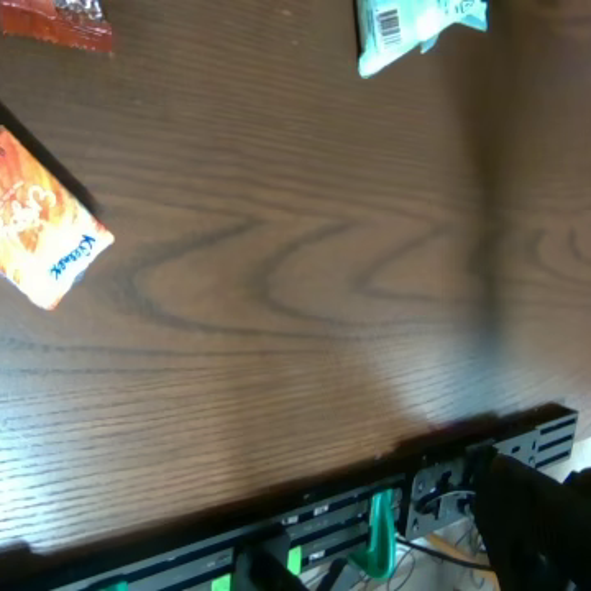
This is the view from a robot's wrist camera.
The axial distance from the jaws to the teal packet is 34 cm.
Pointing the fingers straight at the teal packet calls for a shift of 13 cm to the right and 8 cm up.
